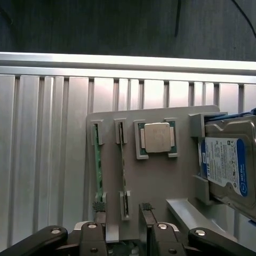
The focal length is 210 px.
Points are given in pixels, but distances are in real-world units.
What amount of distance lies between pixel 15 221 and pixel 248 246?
370mm

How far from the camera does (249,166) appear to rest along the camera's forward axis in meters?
0.208

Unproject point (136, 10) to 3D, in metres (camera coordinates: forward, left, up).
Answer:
(1.254, -0.048, 0.696)

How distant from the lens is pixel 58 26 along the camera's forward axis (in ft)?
3.959

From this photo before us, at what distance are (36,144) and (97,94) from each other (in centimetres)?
12.7

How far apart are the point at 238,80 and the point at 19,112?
355 mm

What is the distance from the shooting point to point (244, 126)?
212 mm

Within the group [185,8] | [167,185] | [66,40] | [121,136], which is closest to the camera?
[121,136]

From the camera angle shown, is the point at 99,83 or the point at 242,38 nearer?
the point at 99,83

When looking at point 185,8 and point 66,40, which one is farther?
point 185,8

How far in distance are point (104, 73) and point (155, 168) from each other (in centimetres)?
17.1

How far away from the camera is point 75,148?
0.328 m

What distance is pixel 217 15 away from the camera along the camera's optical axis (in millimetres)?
1297

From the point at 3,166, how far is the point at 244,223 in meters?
0.392

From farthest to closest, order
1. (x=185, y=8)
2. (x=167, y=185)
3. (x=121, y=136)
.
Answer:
(x=185, y=8) → (x=167, y=185) → (x=121, y=136)

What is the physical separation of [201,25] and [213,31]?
0.266ft

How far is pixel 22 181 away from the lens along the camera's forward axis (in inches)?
12.57

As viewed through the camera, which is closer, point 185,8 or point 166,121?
point 166,121

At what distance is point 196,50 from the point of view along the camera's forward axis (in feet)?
4.168

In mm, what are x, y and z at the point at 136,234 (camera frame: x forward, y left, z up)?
(318, -13, -163)

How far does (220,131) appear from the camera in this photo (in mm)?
257

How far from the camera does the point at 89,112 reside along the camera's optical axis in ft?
1.095

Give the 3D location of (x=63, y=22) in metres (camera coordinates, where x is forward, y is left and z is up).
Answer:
(1.211, 0.382, 0.624)
